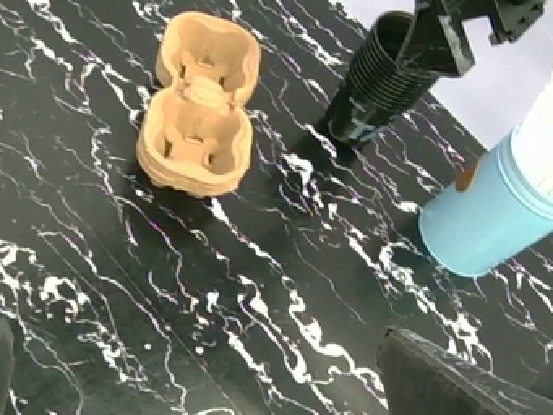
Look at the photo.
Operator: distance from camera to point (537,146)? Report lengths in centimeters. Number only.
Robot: 66.6
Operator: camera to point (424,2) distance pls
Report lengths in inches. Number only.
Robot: 20.3
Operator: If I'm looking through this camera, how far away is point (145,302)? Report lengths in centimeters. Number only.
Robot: 57.8
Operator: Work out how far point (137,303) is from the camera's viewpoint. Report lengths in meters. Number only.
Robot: 0.574
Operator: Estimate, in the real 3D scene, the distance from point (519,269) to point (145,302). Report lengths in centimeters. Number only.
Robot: 46.4
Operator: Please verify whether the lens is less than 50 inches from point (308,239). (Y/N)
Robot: Y.
